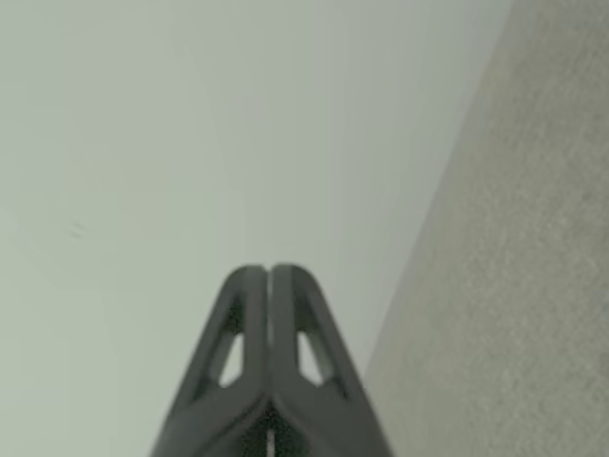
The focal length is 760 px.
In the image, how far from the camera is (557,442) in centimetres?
26.0

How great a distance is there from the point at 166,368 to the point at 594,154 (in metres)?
0.606

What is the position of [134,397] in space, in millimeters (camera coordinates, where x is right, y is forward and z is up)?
(-189, 815, -186)

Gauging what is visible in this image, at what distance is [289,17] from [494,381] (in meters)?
0.372

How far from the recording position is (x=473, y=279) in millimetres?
352

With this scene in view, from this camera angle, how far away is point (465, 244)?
37.3cm

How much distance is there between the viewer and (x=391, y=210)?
69.3cm

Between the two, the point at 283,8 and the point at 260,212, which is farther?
the point at 260,212

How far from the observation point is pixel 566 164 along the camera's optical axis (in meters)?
0.286

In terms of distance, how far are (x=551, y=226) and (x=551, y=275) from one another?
0.020 metres

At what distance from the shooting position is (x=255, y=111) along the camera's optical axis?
63.3cm

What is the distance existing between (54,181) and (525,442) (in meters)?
0.505

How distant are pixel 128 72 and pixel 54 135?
0.296 feet

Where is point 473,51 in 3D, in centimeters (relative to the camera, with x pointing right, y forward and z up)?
(13.3, 61.1, 14.2)

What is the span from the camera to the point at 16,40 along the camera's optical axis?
1.941ft

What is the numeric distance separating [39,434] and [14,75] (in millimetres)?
437

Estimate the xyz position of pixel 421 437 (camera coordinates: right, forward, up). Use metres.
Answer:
(0.059, 0.383, -0.106)

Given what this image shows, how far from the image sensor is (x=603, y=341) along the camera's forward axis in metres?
0.243

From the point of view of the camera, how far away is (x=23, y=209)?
2.221 feet
